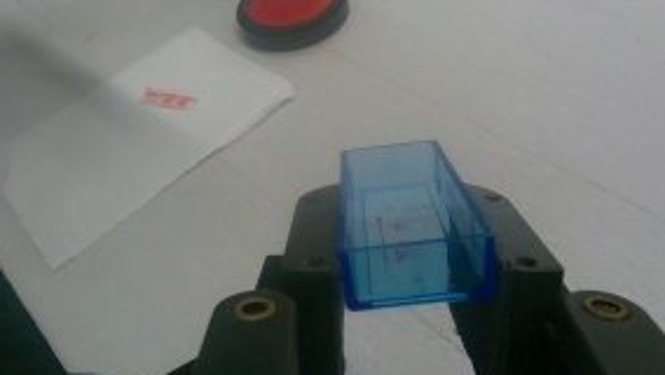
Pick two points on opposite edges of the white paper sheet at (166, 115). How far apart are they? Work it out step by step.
Actual span ≈ 14.6 cm
Edges: (19, 214), (249, 61)
Span in pixels = √((249 - 19)² + (214 - 61)²) = 276 px
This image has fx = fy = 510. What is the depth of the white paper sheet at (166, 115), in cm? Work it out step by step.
Depth = focal length × actual span / span in pixels = 510 × 14.6 / 276 = 27.0 cm
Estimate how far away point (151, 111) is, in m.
0.29
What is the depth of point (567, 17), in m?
0.28
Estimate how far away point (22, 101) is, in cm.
31.4
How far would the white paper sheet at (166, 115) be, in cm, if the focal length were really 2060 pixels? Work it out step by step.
Depth = focal length × actual span / span in pixels = 2060 × 14.6 / 276 = 109.0 cm
